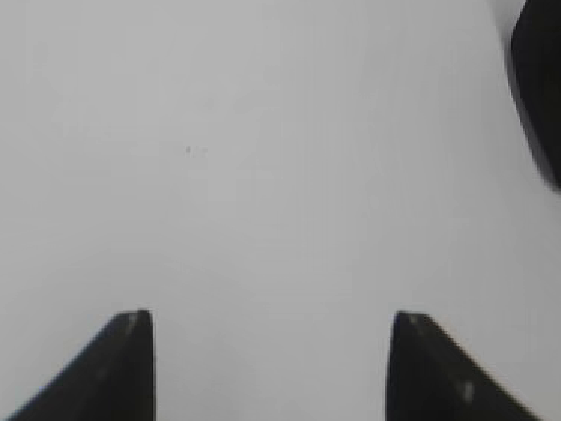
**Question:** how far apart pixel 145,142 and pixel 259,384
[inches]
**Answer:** roughly 6.6in

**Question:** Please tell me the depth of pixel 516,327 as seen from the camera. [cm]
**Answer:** roughly 36.2cm

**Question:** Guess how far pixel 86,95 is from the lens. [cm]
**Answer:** roughly 45.4cm

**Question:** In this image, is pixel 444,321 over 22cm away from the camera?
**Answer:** yes

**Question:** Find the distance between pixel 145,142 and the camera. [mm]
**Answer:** roughly 431mm

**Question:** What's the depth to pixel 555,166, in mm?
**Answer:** roughly 432mm

